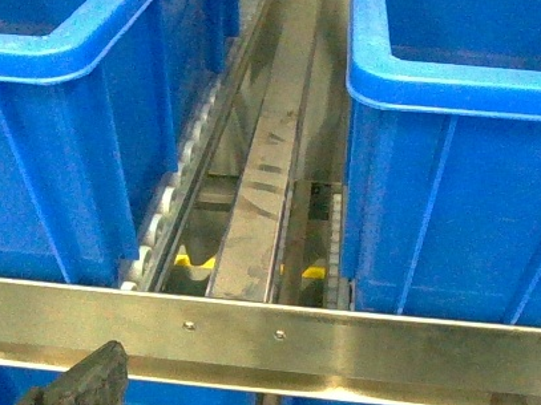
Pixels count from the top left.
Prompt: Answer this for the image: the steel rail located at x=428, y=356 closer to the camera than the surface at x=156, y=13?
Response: yes

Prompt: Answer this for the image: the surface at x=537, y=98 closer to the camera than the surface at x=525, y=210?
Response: yes

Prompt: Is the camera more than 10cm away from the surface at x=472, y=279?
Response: yes

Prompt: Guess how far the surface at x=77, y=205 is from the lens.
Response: 29.3cm

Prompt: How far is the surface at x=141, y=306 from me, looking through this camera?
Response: 32.6cm

